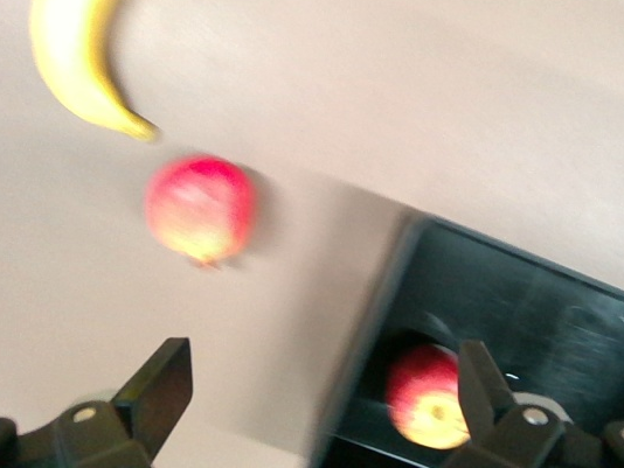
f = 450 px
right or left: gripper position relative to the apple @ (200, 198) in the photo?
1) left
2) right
2) right
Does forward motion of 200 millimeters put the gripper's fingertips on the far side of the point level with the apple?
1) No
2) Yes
2) Yes
